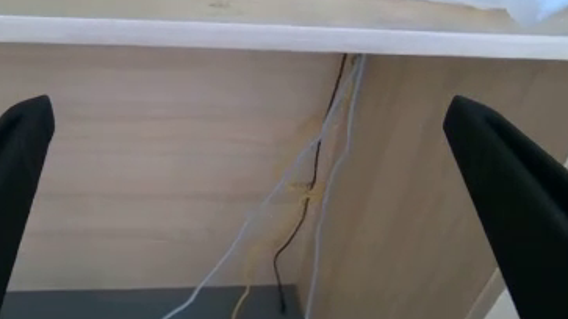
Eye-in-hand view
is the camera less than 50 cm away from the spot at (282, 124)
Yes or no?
no
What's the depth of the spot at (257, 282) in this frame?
133.4 cm
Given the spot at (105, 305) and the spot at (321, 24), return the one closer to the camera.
the spot at (321, 24)
